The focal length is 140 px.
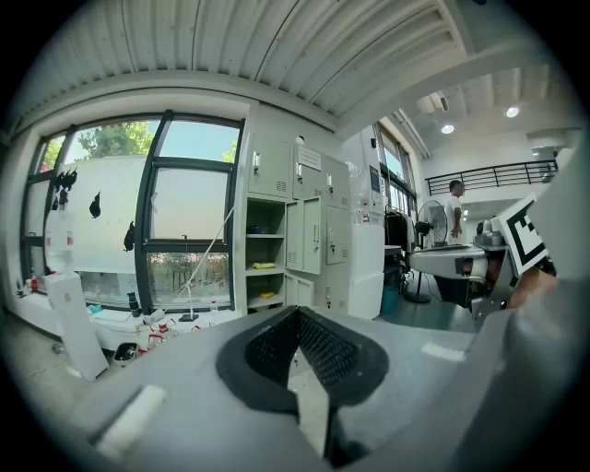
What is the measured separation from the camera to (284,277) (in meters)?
0.857

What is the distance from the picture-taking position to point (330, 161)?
1069mm

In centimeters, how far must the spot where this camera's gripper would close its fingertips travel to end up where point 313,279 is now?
88.9

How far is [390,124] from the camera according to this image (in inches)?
126.55

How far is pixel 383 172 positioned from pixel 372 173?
1.118 metres

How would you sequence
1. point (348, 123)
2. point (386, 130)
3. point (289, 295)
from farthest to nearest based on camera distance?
point (386, 130)
point (348, 123)
point (289, 295)

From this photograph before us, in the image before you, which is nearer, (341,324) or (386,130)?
(341,324)

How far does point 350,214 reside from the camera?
3.842 feet

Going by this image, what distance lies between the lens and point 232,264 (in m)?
1.324

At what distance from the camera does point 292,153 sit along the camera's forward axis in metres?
0.892

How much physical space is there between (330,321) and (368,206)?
4.859 ft

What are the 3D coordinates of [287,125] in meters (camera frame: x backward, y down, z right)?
(-1.371, -1.291, -0.104)

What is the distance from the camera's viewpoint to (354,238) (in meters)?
1.163

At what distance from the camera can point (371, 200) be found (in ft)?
6.856

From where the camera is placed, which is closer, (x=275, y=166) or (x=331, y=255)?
(x=275, y=166)

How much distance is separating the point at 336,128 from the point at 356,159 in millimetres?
576

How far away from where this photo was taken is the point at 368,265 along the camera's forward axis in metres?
1.230

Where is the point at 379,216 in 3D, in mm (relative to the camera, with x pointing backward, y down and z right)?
(-2225, -358, 1462)

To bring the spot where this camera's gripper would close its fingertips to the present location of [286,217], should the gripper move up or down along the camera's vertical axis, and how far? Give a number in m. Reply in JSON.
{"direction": "up", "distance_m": 0.176}

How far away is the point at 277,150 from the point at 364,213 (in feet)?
3.203

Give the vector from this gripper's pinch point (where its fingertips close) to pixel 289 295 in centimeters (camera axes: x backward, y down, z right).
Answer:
(-72.0, 31.6, -5.2)

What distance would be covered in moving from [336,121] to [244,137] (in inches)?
53.60

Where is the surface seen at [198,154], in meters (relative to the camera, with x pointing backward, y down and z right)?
(-1.199, -0.891, -1.054)

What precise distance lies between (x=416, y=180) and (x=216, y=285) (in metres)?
6.617

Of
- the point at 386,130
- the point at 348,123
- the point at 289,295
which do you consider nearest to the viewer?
the point at 289,295

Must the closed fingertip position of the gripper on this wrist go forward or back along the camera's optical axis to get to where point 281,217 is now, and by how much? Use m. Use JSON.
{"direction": "forward", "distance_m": 0.856}
